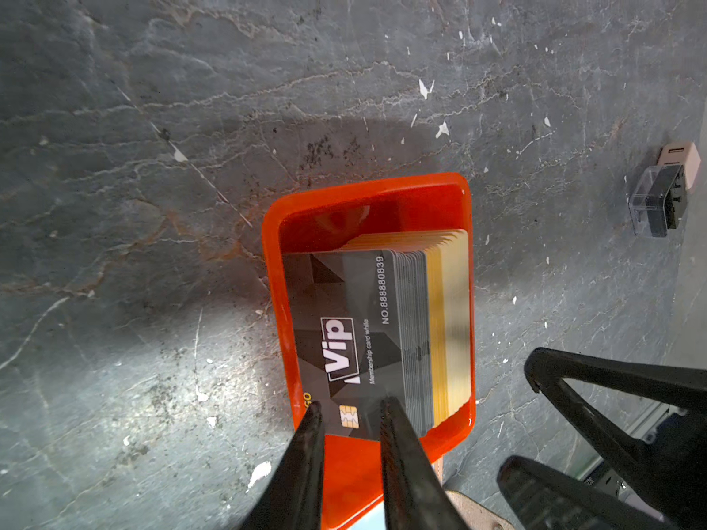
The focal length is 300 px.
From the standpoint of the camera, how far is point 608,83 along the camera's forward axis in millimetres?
259

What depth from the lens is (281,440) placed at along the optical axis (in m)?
0.154

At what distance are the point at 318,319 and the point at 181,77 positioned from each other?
0.339ft

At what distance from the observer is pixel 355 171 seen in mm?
149

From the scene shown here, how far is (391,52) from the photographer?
0.147 m

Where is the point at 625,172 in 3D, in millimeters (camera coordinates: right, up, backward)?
(283, 90, -304)

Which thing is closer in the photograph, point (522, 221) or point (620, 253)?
point (522, 221)

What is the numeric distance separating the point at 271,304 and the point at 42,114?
9.8 centimetres

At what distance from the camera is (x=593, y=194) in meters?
0.276

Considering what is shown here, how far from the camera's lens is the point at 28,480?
0.352ft

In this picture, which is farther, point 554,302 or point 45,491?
point 554,302

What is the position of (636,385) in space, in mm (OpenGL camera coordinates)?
(116, -46, -123)

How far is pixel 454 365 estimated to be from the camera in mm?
147

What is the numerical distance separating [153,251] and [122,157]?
0.033 metres

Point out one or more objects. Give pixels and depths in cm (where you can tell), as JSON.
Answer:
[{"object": "credit cards", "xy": [344, 321], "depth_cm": 13.1}, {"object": "small orange-red tray", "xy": [367, 192]}]

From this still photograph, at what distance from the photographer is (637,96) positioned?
291mm

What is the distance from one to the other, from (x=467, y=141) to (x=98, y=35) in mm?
180

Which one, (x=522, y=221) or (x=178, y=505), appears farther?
(x=522, y=221)
